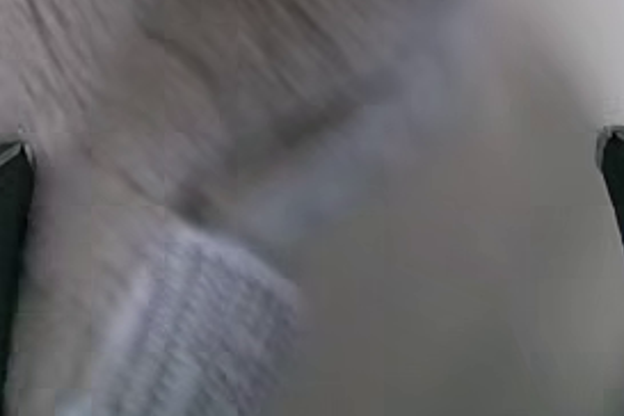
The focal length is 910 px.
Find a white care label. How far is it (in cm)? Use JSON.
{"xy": [204, 330], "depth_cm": 9.4}
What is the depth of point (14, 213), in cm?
8.8
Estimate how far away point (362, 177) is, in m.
0.107
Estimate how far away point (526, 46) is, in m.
0.123
